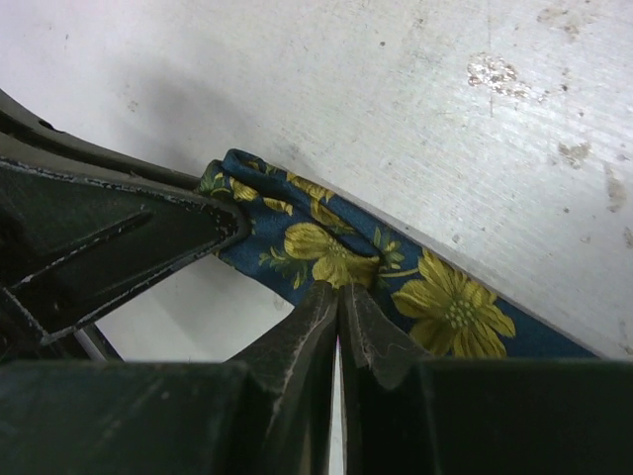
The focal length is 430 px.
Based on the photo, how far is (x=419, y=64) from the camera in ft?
0.492

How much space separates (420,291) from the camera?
0.146 metres

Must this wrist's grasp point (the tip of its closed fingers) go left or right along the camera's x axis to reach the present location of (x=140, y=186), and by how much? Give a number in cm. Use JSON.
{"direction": "left", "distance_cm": 6.9}

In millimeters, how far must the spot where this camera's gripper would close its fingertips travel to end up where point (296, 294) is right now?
23

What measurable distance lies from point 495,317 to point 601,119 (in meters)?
0.067

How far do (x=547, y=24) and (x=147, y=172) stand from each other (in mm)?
148

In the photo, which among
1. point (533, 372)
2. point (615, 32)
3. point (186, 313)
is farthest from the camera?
point (186, 313)

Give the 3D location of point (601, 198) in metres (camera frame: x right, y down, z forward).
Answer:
(0.084, -0.012, 0.120)

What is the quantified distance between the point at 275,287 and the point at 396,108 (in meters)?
0.082

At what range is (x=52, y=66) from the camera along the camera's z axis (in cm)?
29.8

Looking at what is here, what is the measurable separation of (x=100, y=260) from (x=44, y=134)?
5.0 cm

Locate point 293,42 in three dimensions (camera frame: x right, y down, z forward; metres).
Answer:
(-0.010, -0.082, 0.181)

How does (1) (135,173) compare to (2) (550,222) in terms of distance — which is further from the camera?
(1) (135,173)

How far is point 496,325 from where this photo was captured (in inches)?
5.24

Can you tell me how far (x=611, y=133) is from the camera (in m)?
0.117

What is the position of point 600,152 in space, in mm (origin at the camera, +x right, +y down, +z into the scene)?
(83, -25, 119)

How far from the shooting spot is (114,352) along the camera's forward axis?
0.907 ft

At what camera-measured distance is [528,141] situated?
13.0 cm

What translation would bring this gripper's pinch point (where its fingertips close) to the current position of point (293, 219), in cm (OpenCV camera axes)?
(-1.6, -2.5, 1.7)

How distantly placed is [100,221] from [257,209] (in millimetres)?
56

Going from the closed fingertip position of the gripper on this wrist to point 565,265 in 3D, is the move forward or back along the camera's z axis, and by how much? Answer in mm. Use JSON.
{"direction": "back", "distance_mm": 23}

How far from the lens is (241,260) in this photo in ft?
0.579

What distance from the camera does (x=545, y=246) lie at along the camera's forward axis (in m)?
0.129

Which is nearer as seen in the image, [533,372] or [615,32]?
[533,372]

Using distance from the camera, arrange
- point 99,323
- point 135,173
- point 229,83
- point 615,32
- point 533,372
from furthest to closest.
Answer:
point 99,323 → point 229,83 → point 135,173 → point 615,32 → point 533,372

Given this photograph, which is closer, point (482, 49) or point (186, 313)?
point (482, 49)

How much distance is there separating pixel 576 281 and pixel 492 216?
32mm
